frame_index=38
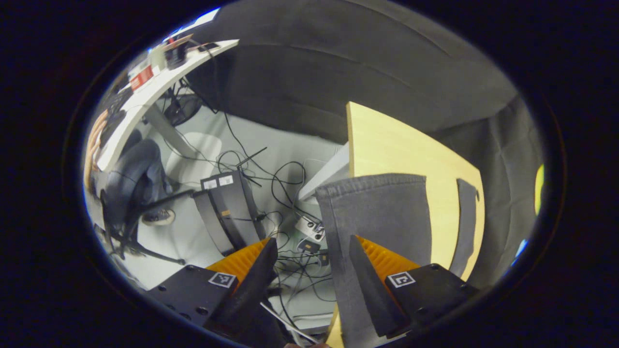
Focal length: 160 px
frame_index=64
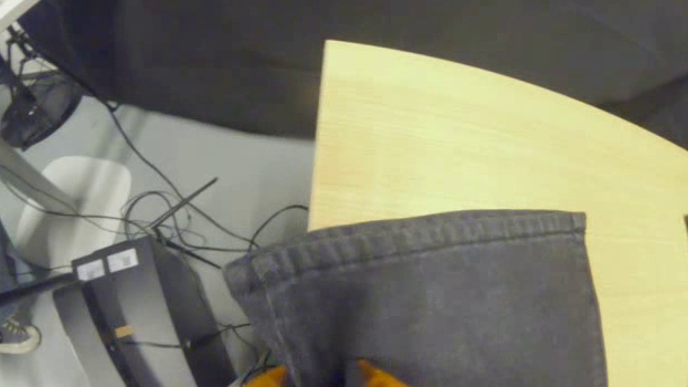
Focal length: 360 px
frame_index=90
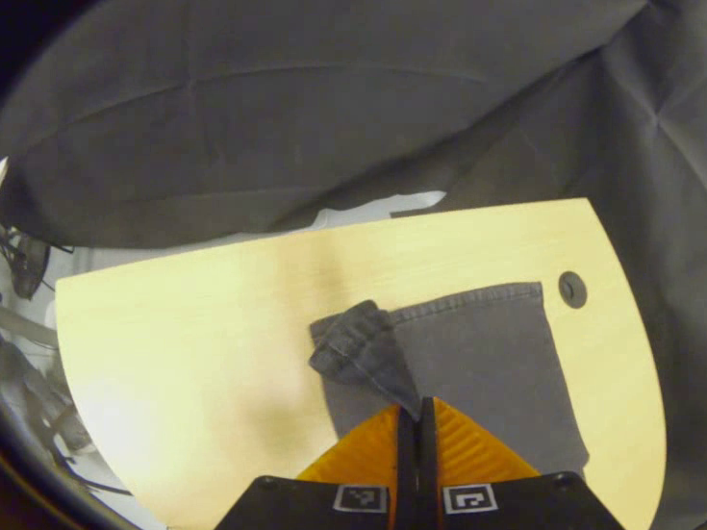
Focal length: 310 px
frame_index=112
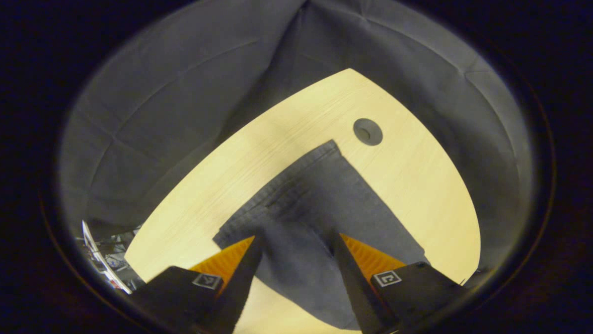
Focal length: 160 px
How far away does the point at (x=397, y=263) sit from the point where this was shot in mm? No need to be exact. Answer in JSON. {"value_mm": 76}
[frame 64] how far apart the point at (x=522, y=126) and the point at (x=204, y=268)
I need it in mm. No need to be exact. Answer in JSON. {"value_mm": 1036}
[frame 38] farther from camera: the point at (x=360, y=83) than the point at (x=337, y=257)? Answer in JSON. {"value": true}
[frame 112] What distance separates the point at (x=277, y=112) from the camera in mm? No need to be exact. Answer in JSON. {"value_mm": 208}
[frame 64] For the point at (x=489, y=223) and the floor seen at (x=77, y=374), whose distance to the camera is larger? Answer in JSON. {"value": "floor seen at (x=77, y=374)"}
